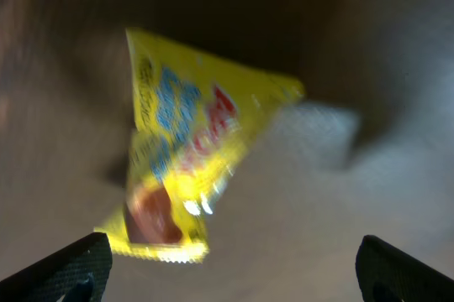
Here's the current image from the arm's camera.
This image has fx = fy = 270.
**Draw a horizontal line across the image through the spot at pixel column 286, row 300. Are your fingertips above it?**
Yes.

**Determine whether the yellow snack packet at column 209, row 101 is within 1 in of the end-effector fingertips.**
No.

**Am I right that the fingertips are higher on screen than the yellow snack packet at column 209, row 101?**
No.

